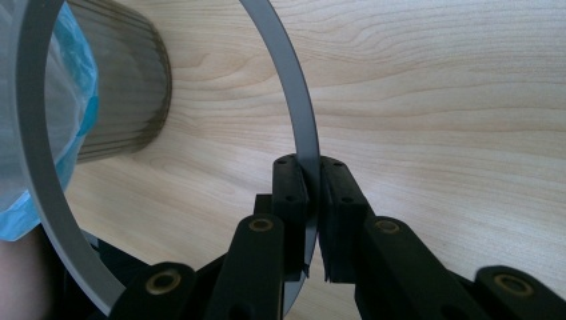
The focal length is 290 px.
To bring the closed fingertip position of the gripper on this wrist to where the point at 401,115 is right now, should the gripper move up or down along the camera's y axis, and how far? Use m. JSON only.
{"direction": "up", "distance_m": 0.040}

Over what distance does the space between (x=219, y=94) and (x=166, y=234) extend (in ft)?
0.618

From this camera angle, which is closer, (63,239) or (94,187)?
(63,239)

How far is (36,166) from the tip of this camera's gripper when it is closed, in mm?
109

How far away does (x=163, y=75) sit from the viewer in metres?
0.306

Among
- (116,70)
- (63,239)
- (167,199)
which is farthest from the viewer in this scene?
(167,199)

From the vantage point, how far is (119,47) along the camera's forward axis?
265mm

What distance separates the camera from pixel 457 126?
20.0cm

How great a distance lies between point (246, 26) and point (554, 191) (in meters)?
0.261

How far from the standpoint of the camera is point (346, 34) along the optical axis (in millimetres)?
224

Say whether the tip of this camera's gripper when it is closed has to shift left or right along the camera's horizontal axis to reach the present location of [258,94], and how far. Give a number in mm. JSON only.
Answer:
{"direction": "left", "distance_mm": 31}

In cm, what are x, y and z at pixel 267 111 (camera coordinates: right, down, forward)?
(-1.3, -4.4, 26.6)

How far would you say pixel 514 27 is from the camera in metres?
0.178

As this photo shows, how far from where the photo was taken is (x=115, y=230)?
0.403m

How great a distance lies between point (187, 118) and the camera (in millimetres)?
311

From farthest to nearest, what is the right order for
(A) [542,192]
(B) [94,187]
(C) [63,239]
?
(B) [94,187]
(A) [542,192]
(C) [63,239]

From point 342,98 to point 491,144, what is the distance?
4.24 inches

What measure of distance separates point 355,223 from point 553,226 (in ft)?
0.626

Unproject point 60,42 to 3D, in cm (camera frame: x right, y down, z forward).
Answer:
(-15.4, -8.2, 20.1)

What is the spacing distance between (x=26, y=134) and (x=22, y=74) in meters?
0.023

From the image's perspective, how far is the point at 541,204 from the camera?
18.5 centimetres

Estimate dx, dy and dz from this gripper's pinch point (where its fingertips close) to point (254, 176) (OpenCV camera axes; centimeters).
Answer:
(-3.6, 1.0, 17.0)

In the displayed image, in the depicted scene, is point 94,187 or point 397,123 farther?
point 94,187

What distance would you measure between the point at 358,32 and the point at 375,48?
19 millimetres

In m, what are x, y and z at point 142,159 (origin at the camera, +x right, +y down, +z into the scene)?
(-0.172, -0.001, 0.355)

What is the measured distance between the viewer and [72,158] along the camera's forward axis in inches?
8.62
